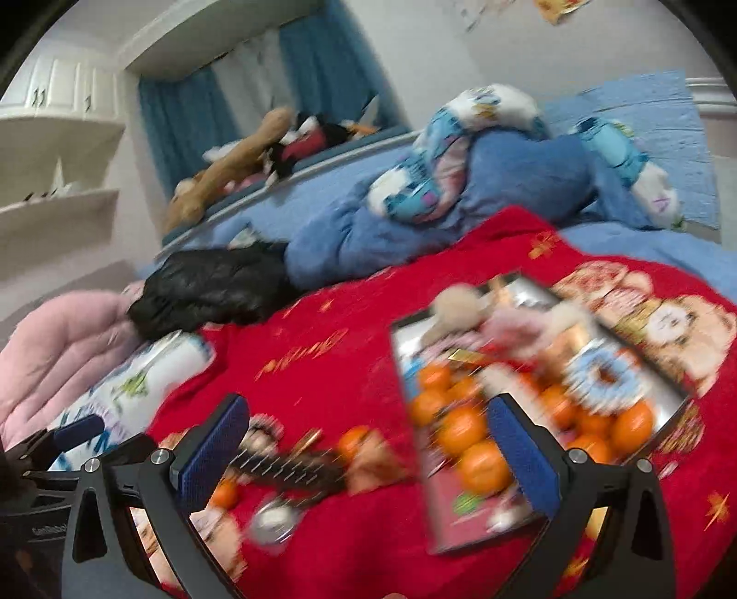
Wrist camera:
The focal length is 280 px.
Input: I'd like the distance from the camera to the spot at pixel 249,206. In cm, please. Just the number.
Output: 123.3
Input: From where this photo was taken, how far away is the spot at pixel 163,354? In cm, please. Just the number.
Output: 56.6
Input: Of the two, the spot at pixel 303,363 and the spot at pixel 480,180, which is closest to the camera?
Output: spot at pixel 303,363
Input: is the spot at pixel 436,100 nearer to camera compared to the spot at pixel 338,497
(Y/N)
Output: N
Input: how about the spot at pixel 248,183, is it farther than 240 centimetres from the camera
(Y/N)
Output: N
